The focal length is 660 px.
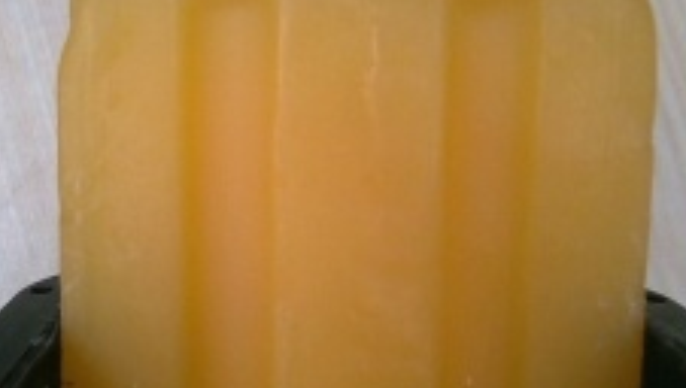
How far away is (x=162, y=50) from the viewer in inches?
2.75

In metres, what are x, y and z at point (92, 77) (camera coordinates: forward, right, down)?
(0.069, -0.027, -0.013)

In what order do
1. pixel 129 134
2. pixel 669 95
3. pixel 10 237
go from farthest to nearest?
1. pixel 669 95
2. pixel 10 237
3. pixel 129 134

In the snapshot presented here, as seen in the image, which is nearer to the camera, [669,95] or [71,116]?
[71,116]

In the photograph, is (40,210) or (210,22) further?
(40,210)

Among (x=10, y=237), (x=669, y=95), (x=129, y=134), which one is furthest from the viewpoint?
(x=669, y=95)

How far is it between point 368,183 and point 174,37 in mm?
26

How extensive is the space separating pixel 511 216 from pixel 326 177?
0.021 meters

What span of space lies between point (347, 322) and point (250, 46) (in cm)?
3.1

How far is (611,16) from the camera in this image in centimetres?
7.6

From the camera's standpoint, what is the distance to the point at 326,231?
0.070 meters

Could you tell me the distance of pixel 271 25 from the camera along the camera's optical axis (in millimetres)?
70

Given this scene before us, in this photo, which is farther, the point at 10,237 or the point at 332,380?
the point at 10,237

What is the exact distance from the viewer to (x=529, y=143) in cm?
7.4

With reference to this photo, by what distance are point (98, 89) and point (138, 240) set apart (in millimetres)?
17

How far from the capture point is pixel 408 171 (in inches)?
2.80

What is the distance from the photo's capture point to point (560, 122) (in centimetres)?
7.5

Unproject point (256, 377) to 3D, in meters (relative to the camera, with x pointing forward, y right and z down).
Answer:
(0.070, -0.009, 0.020)

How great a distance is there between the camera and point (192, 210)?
70mm

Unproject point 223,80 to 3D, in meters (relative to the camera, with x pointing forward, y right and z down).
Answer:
(0.070, -0.013, -0.012)

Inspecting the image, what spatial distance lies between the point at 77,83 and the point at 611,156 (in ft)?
0.191

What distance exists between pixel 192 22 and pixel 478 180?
0.114ft

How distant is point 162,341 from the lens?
70 millimetres
